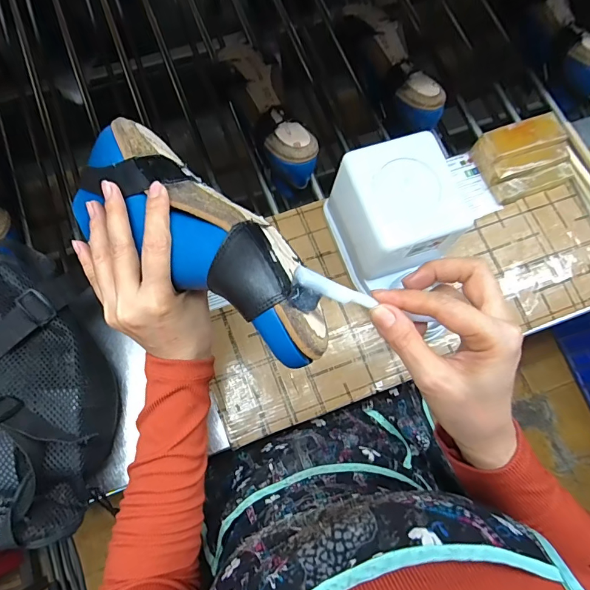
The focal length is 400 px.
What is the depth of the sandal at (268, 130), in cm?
55.1
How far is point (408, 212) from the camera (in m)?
0.38
